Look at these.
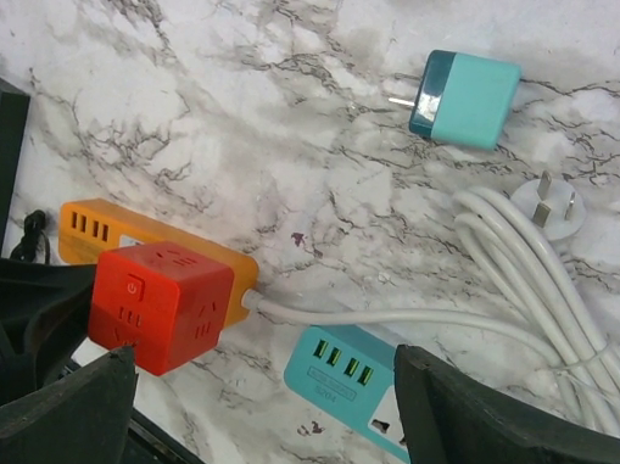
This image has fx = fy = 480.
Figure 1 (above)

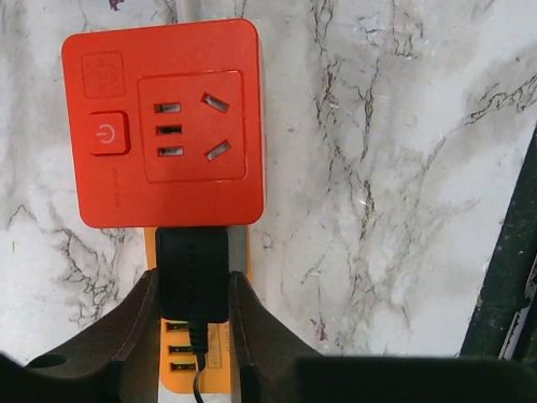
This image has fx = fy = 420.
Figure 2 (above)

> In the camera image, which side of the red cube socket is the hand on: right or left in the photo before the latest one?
right
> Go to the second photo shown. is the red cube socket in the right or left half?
left
